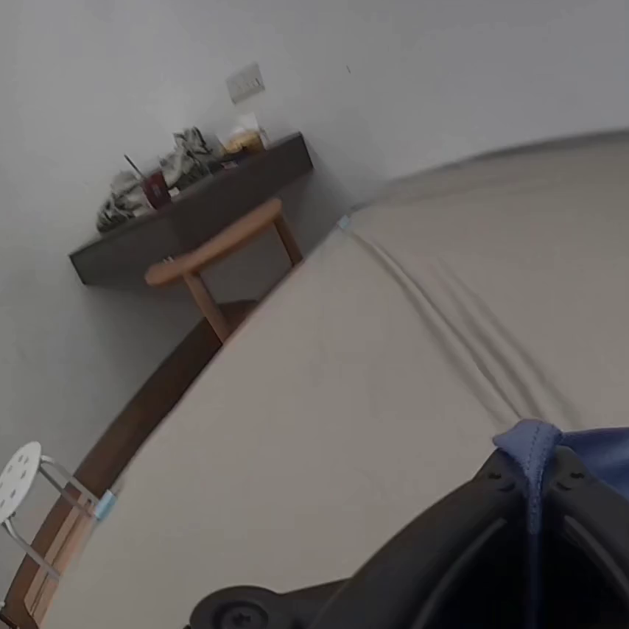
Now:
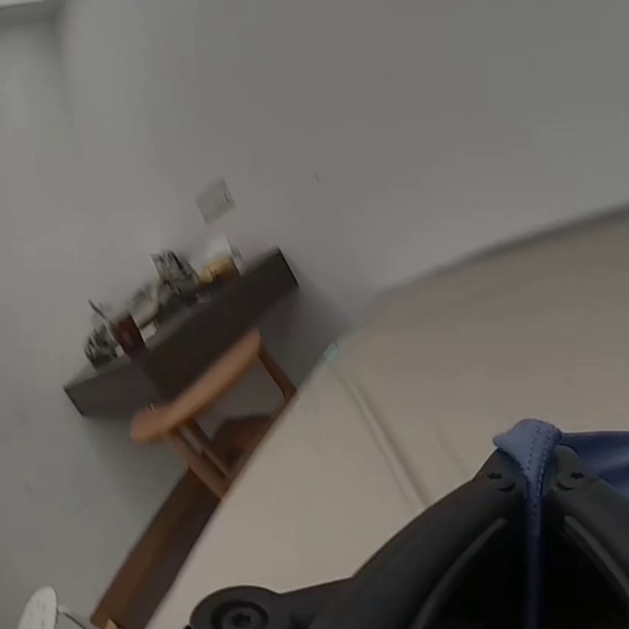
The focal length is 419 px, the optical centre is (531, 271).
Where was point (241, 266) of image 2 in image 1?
[266, 142]
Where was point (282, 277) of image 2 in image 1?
[300, 159]
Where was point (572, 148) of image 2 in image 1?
[579, 74]
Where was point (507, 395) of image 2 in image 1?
[505, 241]
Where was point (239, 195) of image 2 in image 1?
[271, 81]
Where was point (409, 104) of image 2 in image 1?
[444, 17]
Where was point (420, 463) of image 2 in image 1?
[428, 281]
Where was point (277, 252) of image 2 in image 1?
[298, 136]
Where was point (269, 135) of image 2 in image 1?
[310, 29]
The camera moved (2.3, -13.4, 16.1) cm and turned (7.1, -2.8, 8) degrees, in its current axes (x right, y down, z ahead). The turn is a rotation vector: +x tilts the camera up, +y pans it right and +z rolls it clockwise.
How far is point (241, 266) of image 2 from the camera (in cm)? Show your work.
In image 1: (266, 142)
Lens distortion: too large to triangulate
Estimated depth ≈ 107.3 cm
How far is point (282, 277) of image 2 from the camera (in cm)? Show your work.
In image 1: (300, 159)
Lens distortion: too large to triangulate
Estimated depth ≈ 117.5 cm
